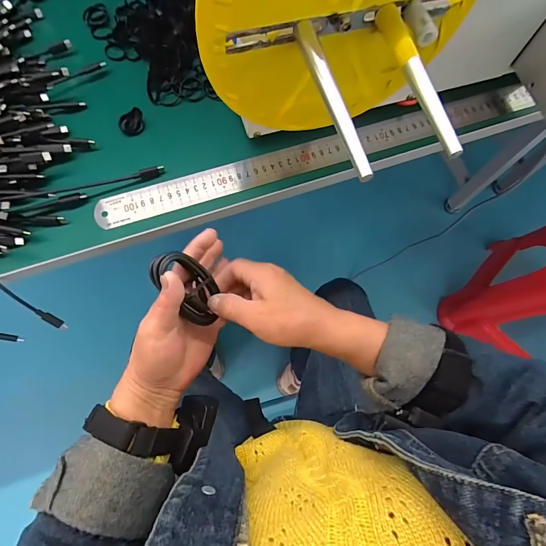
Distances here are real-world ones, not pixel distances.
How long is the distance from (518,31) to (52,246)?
55.0 cm

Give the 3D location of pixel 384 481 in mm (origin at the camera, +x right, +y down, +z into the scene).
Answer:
(61, 114, 183)

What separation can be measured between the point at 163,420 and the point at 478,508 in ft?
0.759

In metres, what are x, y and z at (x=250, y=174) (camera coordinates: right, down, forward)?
(-0.026, -0.112, 0.379)

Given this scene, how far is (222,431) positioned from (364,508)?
325 millimetres

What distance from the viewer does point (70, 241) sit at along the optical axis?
0.353 meters

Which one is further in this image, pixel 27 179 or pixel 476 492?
pixel 27 179

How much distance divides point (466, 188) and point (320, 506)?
1211 mm

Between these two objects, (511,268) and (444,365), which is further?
(511,268)

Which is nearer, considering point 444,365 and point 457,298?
point 444,365

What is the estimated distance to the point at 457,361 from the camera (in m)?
0.264

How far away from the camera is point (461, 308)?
101.7 cm

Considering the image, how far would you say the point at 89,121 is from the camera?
39.8 centimetres

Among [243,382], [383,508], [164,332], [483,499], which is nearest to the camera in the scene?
[483,499]

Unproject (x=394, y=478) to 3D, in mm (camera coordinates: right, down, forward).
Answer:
(66, 113, 183)

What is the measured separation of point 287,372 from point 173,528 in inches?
32.79

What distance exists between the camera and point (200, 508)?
173mm

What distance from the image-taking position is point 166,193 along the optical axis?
0.369 metres

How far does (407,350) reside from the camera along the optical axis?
0.265 meters

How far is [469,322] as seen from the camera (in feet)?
3.297

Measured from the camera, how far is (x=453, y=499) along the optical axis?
14.4cm

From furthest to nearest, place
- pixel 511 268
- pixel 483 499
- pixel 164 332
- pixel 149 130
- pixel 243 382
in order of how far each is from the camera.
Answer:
pixel 511 268, pixel 243 382, pixel 149 130, pixel 164 332, pixel 483 499

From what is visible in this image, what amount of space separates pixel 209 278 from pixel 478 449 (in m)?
0.223
